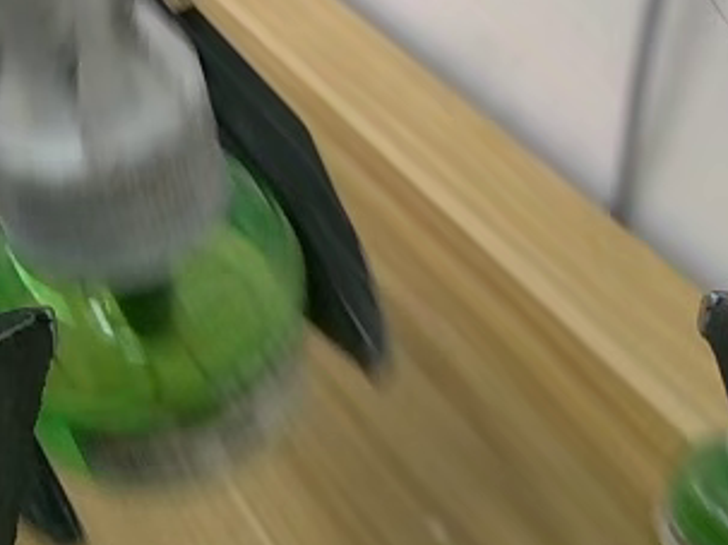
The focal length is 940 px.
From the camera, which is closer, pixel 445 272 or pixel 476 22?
pixel 445 272

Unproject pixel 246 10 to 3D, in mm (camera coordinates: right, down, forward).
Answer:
(-62, -137, 480)

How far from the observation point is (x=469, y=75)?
0.506 meters

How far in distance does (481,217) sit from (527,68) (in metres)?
0.118

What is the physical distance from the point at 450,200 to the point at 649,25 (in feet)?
0.355

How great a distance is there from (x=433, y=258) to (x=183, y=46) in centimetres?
27.4

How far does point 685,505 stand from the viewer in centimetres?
29.1

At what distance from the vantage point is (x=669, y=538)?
0.292m

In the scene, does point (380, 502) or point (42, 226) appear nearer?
point (42, 226)

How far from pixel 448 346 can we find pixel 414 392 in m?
0.023

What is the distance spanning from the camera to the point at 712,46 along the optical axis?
1.196 ft

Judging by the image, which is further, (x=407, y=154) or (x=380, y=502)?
(x=407, y=154)

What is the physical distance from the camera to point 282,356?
0.132 meters

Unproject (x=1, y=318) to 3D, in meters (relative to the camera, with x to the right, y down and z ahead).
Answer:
(-0.037, 0.005, 0.094)

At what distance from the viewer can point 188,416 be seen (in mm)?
127

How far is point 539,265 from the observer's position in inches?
14.40

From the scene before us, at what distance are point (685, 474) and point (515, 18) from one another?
24.4 centimetres

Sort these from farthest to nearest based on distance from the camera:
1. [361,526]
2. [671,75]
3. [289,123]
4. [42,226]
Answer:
[671,75]
[361,526]
[289,123]
[42,226]

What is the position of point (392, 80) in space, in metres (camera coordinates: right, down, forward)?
(0.013, -0.090, 0.435)

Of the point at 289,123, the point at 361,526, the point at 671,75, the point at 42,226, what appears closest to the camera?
the point at 42,226

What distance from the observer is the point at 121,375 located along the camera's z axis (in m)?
0.124

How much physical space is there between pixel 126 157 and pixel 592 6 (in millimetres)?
349

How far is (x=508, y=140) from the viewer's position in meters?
0.403
